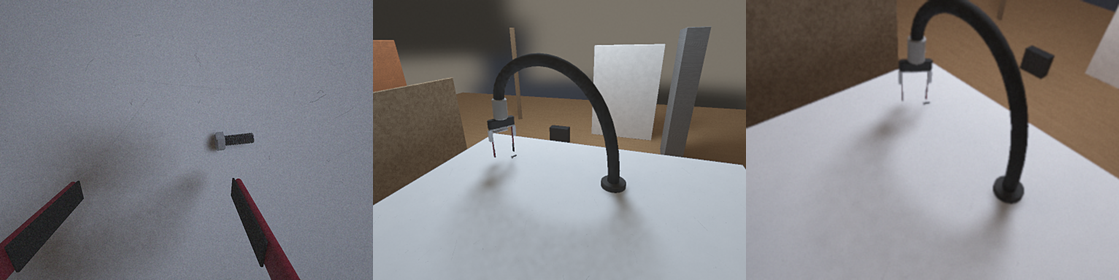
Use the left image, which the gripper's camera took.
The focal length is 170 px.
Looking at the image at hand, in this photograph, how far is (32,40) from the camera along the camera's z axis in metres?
0.11

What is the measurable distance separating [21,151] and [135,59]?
11.8cm

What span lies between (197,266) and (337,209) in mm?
141

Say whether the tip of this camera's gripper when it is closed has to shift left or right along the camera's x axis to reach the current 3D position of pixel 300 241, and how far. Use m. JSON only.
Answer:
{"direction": "right", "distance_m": 0.125}

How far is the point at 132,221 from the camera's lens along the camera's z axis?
15.2cm

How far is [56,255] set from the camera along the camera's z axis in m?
0.17

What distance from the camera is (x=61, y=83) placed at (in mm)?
117

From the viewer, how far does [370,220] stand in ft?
0.49

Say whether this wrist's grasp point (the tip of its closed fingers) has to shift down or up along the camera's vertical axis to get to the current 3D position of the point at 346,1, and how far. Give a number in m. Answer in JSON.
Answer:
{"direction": "up", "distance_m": 0.112}

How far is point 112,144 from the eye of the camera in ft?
0.43

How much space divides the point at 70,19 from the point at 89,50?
20 millimetres

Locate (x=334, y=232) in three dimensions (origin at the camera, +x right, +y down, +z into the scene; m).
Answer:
(0.137, 0.086, 0.154)

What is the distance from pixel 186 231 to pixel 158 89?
12.9cm

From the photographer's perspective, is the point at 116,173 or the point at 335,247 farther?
the point at 335,247

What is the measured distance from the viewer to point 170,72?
0.11 m

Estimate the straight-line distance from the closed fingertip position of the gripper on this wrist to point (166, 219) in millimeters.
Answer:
72

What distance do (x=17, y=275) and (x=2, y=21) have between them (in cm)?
23.6

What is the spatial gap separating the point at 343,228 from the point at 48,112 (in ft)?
0.88

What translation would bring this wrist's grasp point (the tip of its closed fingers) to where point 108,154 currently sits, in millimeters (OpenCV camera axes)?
(-45, -16, 38)

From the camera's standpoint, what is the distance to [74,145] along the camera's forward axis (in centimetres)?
13.1

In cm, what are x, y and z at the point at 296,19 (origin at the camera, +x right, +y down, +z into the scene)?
(6.9, -7.6, 10.4)

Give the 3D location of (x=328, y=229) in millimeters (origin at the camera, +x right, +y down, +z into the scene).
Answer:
(131, 82, 153)

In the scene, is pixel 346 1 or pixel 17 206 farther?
pixel 17 206

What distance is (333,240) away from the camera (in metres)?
0.16

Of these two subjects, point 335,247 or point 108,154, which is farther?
point 335,247
